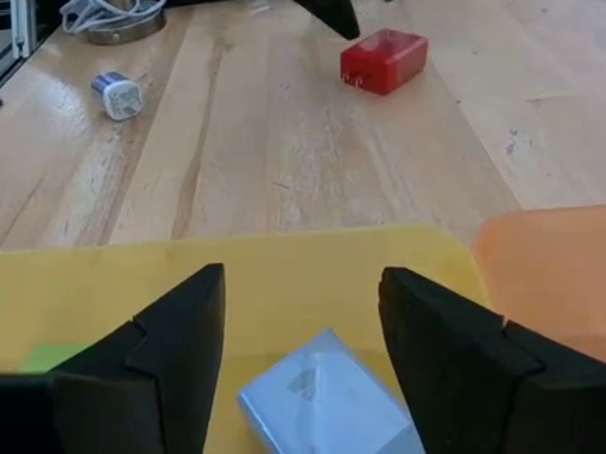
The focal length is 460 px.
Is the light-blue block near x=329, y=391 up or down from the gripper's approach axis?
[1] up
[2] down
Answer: [2]
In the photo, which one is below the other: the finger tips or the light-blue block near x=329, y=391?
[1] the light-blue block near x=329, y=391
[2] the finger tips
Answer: [1]
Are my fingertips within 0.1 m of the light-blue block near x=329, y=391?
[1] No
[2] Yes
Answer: [2]
